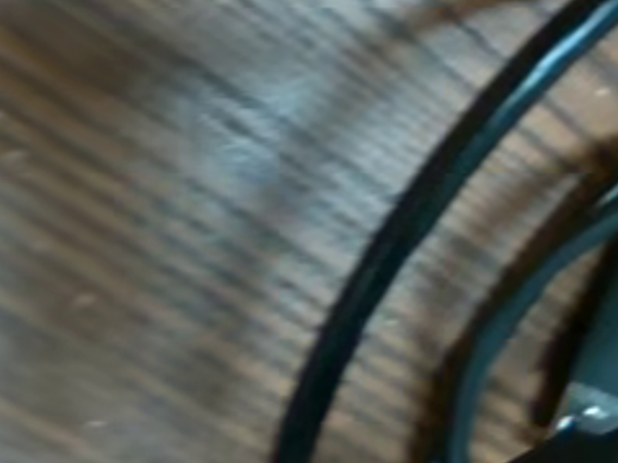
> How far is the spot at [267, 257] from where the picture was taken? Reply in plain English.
Looking through the camera, the spot at [267, 257] is about 12.3 centimeters away.
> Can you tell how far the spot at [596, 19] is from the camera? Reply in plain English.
The camera sees the spot at [596, 19] at a depth of 12.8 centimeters.
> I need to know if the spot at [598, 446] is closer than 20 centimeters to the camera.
yes
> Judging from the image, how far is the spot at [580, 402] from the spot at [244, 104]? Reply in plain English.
The spot at [580, 402] and the spot at [244, 104] are 6.8 centimeters apart.
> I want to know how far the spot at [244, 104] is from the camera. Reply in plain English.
The camera sees the spot at [244, 104] at a depth of 12.0 centimeters.
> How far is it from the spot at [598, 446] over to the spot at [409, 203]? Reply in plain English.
From the spot at [598, 446] to the spot at [409, 203] it is 4.3 centimeters.
